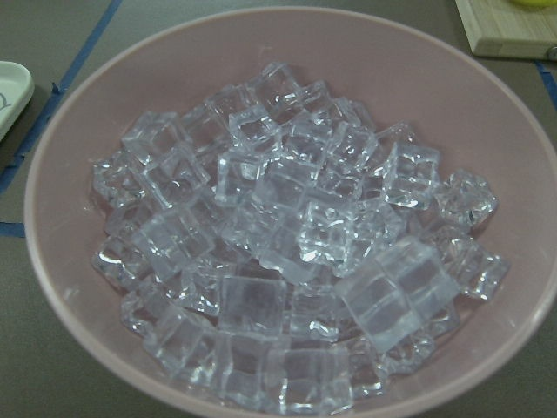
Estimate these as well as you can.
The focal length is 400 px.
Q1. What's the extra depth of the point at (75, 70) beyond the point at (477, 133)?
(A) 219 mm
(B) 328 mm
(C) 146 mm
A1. C

